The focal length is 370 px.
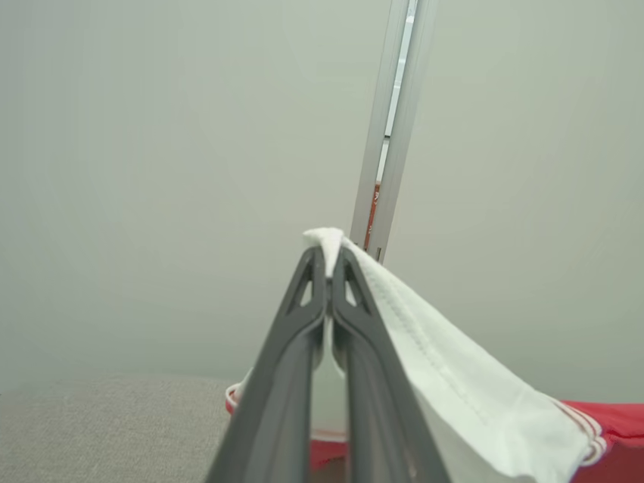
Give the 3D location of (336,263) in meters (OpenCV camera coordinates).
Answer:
(0.004, 0.006, 0.097)

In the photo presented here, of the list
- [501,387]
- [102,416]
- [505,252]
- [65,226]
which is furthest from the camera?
[505,252]

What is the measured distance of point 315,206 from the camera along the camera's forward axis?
712mm

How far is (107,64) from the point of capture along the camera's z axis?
62.5 centimetres

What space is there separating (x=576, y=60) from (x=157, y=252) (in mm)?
875

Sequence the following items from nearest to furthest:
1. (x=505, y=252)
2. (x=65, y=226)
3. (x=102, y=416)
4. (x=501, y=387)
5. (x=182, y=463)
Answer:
(x=501, y=387) → (x=182, y=463) → (x=102, y=416) → (x=65, y=226) → (x=505, y=252)

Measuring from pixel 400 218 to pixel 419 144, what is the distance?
143mm

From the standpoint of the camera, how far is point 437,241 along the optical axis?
0.74 metres

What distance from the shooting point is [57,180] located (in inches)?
26.07

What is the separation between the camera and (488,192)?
2.395 feet

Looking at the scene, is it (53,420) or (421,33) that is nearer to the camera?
(53,420)

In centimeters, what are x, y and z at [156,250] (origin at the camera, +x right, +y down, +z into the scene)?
(-32.1, 1.7, 70.7)

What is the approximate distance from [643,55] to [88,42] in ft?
3.35

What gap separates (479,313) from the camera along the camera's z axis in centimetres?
78.7

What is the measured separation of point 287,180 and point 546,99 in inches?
20.19

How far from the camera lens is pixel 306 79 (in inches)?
25.97

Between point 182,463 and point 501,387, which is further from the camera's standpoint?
point 182,463

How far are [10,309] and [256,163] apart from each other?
577 millimetres

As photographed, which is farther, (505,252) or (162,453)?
(505,252)

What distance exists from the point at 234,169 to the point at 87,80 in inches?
11.62

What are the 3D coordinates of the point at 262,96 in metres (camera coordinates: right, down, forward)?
(-0.108, -0.261, 0.660)

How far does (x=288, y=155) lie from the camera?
0.69m

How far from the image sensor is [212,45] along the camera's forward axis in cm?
63.4
